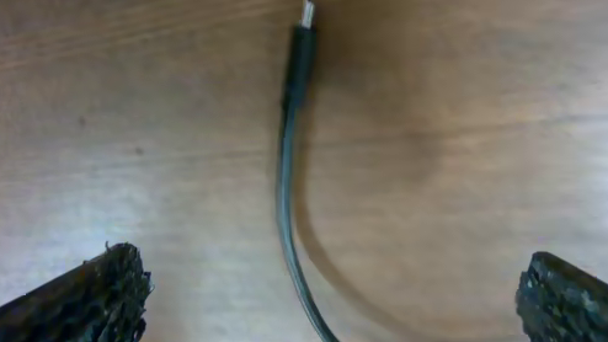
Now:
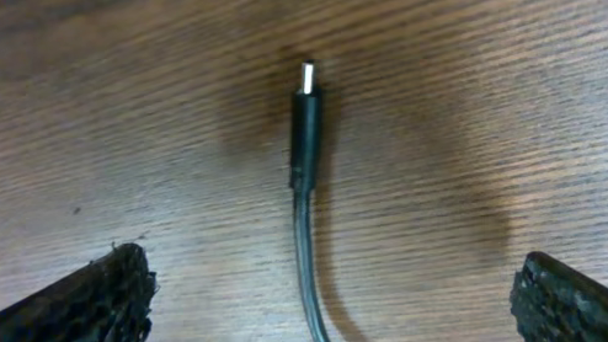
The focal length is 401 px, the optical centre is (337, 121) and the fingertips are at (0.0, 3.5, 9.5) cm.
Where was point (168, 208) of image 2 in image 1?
[168, 127]
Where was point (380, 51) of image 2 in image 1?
[371, 2]
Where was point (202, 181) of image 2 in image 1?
[202, 103]
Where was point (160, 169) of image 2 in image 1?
[167, 89]
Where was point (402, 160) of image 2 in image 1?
[378, 98]
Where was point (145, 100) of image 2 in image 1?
[161, 24]
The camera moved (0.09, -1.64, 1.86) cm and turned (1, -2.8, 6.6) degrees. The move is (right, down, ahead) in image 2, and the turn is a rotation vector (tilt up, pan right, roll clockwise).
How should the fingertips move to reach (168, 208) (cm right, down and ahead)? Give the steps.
Same point in image 1: (168, 127)
Lens distortion: small
With the camera's turn undone = (168, 127) rotated by (-1, 2.8, -6.6) degrees = (193, 152)
Shift in y = 152 - 208 = -56 px
Pixels from centre = 152 - 121 = 31 px
Depth = (focal length · move down - pixels from centre · move ahead) / shift = (401 · (-1.64) - 31 · 1.86) / (-56) = (-657.64 - 57.66) / (-56) = -715.3 / (-56) = 12.8 cm
Right of the camera = (x - centre x) · depth / focal length = (168 - 337) · 12.8 / 401 = -5.4 cm
Down from the camera = (y - centre y) · depth / focal length = (208 - 121) · 12.8 / 401 = 2.8 cm
Offset = (right, down, depth) - fingertips = (-5.4, 2.8, 12.8) - (0.0, 3.5, 9.5) = (-5.4, -0.7, 3.3) cm
Would the fingertips close on that exact spot? no
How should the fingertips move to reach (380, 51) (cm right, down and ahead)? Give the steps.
Same point in image 1: (371, 2)
Lens distortion: small
With the camera's turn undone = (371, 2) rotated by (-1, 2.8, -6.6) degrees = (377, 5)
Shift in y = 5 - 51 = -46 px
Pixels from centre = 5 - 121 = -116 px
Depth = (focal length · move down - pixels from centre · move ahead) / shift = (401 · (-1.64) - (-116) · 1.86) / (-46) = (-657.64 - (-215.76)) / (-46) = -441.88 / (-46) = 9.6 cm
Right of the camera = (x - centre x) · depth / focal length = (380 - 337) · 9.6 / 401 = 1.0 cm
Down from the camera = (y - centre y) · depth / focal length = (51 - 121) · 9.6 / 401 = -1.7 cm
Offset = (right, down, depth) - fingertips = (1.0, -1.7, 9.6) - (0.0, 3.5, 9.5) = (1.0, -5.2, 0.1) cm
Would the fingertips close on that exact spot? no
